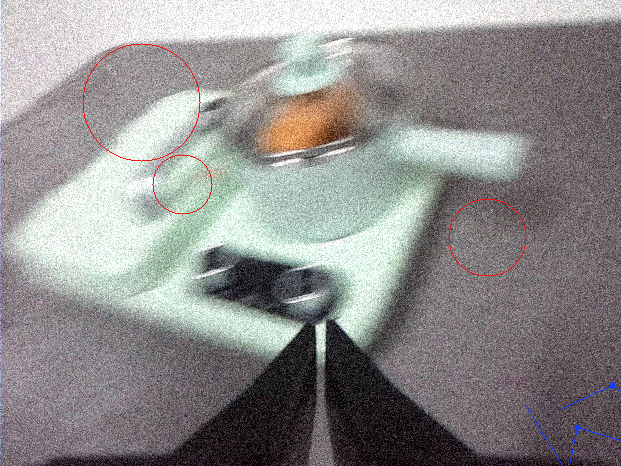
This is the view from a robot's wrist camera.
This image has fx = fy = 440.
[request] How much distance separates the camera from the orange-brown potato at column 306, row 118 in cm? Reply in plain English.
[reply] From where the picture was taken, the orange-brown potato at column 306, row 118 is about 34.2 cm away.
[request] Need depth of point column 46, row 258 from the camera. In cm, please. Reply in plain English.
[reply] Relative to the camera, point column 46, row 258 sits at a depth of 38.7 cm.
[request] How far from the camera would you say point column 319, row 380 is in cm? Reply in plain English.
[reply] Along the camera's viewing axis, point column 319, row 380 is 33.0 cm out.
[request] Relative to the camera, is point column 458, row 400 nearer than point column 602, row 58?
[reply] yes
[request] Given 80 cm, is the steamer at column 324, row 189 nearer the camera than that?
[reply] yes
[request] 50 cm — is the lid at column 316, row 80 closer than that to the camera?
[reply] yes
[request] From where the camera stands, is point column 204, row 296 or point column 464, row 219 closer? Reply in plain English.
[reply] Comparing point column 204, row 296 and point column 464, row 219, the smaller distance from the camera belongs to point column 204, row 296.
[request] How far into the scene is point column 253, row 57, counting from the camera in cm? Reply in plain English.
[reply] Point column 253, row 57 is at a depth of 76.6 cm.
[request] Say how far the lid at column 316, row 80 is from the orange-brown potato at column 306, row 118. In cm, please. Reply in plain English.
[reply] A string stretched from the lid at column 316, row 80 to the orange-brown potato at column 306, row 118 would measure 3.1 cm.
